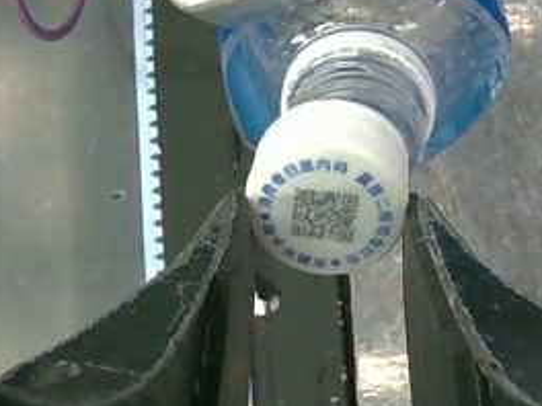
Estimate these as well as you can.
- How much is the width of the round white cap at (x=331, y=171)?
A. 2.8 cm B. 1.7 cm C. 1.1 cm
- A
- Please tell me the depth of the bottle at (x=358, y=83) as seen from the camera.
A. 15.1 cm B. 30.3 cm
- A
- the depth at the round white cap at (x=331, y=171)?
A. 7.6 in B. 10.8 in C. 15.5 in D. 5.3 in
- D
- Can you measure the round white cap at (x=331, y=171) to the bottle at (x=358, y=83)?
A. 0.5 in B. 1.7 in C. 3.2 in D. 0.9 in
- D
